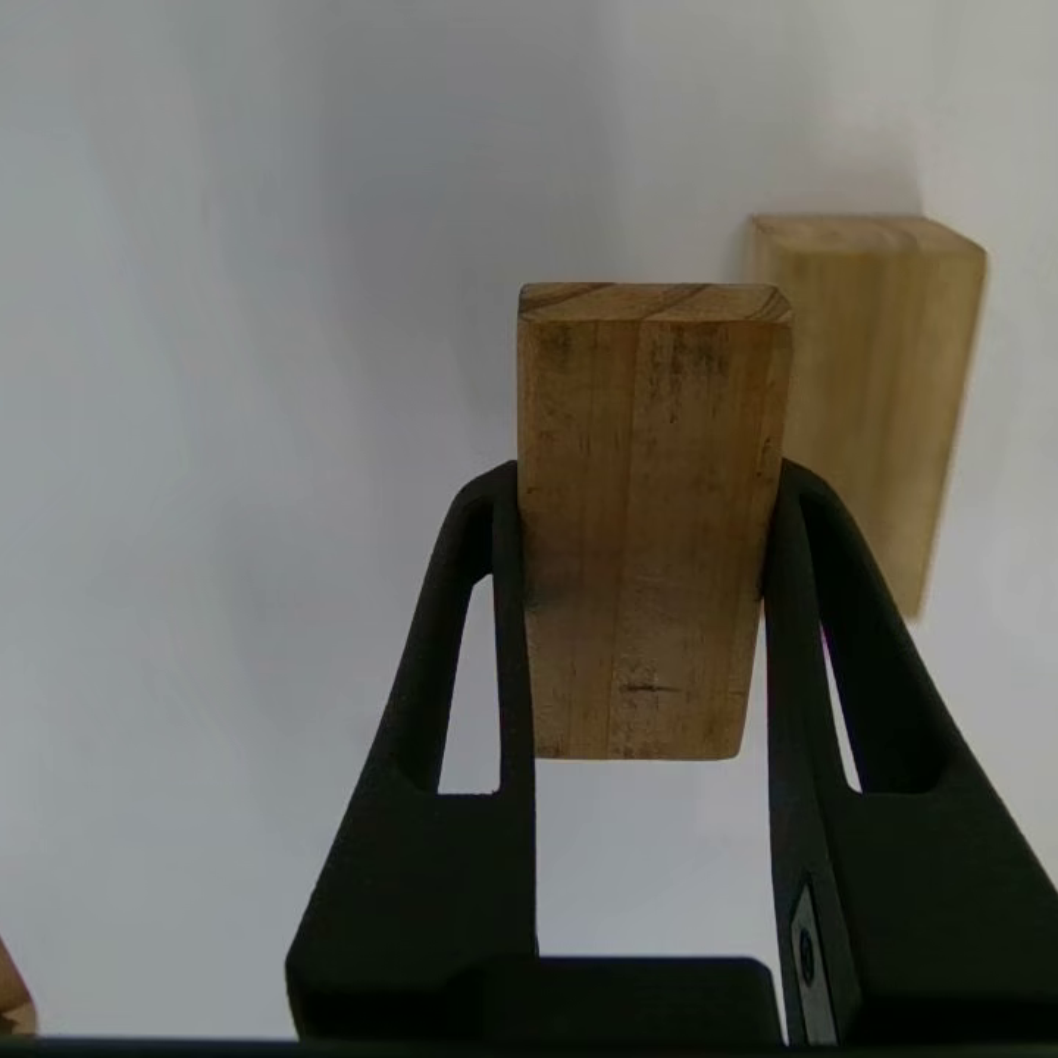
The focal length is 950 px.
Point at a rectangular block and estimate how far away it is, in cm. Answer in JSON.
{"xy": [650, 515], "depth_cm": 11.8}
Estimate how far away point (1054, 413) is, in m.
0.20
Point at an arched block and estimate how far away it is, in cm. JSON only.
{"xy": [876, 385], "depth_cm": 15.3}
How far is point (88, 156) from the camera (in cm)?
17.8
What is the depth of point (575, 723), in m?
0.13
